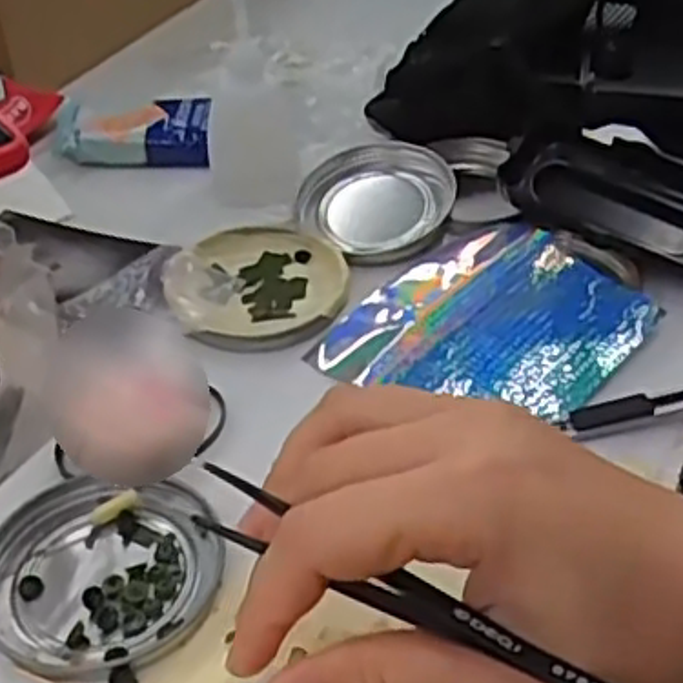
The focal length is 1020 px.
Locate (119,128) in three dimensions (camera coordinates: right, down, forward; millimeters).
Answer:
(-118, -114, 550)

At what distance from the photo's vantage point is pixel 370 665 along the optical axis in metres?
0.239

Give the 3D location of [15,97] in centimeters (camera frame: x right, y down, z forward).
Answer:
(-18.2, -13.7, 57.9)

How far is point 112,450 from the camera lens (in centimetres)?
37.7

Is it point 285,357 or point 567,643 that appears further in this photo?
point 285,357

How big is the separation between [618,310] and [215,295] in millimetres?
179

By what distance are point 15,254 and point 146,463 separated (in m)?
0.149

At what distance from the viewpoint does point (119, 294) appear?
462mm

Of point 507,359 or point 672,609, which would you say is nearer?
point 672,609

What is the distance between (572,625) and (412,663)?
0.038 m

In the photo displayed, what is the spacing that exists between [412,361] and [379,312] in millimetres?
34

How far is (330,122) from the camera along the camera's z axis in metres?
0.559

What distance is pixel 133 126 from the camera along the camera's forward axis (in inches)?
21.74

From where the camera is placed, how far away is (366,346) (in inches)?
16.89

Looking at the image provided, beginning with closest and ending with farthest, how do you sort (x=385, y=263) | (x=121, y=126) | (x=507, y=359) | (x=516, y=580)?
(x=516, y=580)
(x=507, y=359)
(x=385, y=263)
(x=121, y=126)

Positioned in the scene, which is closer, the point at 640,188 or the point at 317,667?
the point at 317,667

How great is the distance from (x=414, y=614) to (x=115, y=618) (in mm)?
137

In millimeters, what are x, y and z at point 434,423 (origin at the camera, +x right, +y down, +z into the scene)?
(23, 20, 252)

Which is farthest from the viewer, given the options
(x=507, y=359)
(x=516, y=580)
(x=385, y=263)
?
(x=385, y=263)

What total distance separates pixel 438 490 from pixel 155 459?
0.176 m

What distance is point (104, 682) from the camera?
0.324m

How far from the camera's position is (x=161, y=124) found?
0.552m

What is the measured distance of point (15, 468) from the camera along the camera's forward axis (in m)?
0.395
